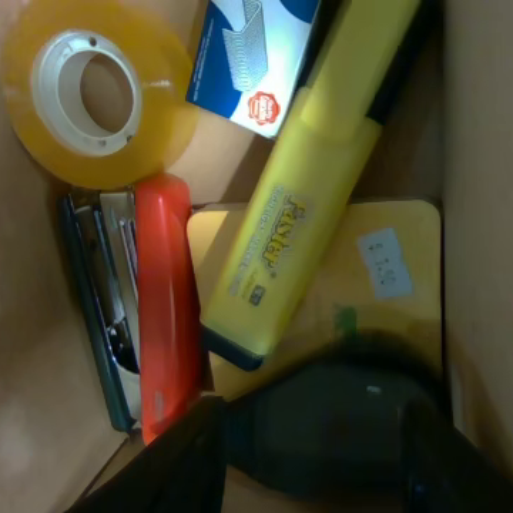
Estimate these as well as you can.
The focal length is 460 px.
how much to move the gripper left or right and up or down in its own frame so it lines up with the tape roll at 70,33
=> To center the tape roll at 70,33 on the tool axis, the gripper moves 68 mm left and 72 mm up.
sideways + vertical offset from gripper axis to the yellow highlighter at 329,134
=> It's 6 mm right and 47 mm up in the gripper's frame.
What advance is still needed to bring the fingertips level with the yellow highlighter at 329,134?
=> 56 mm along the approach axis.
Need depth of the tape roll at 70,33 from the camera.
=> I'd estimate 131 mm.
